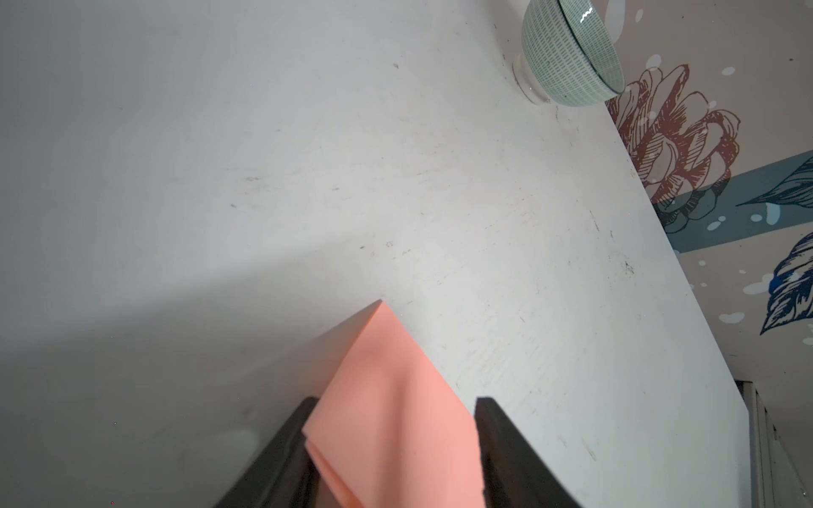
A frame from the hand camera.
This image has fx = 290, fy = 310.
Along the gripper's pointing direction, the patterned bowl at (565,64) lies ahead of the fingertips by 0.199 m.
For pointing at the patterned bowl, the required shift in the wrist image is up.
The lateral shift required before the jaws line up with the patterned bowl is 0.130 m right.
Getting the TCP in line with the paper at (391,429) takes 0.004 m left and 0.004 m down.
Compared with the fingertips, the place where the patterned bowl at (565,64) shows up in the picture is higher.
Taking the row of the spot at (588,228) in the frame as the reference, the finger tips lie below it.
